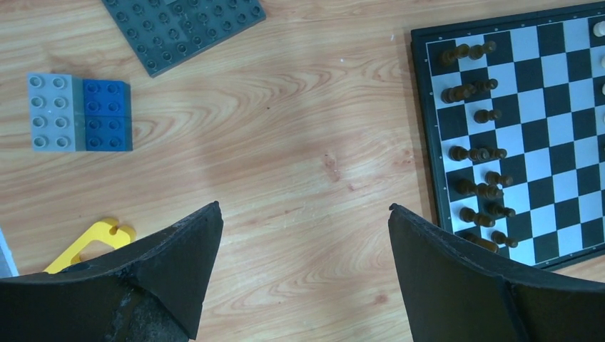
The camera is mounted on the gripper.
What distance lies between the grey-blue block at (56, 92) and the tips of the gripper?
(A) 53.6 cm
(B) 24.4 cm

B

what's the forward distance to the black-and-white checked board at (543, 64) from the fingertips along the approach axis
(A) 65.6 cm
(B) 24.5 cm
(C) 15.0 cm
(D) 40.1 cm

B

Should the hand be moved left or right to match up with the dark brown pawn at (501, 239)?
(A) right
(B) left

A

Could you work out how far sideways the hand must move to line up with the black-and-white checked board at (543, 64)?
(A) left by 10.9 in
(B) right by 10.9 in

B

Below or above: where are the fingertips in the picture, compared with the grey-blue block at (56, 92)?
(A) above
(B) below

B

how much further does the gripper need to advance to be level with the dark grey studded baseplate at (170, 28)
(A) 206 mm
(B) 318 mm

A

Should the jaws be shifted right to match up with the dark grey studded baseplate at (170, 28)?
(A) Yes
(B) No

B

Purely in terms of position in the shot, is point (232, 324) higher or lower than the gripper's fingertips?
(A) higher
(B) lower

B

